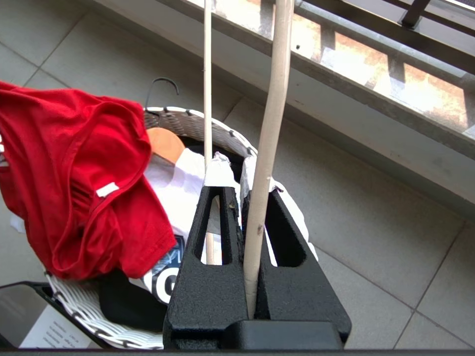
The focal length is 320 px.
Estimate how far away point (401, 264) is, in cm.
69.5
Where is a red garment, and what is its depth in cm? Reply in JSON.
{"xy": [59, 140], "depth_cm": 40.8}
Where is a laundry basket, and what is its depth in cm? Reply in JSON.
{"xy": [180, 120], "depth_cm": 51.1}
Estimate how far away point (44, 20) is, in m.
1.04
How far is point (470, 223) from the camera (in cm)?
69.0
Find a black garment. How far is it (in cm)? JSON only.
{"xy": [131, 308], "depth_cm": 45.5}
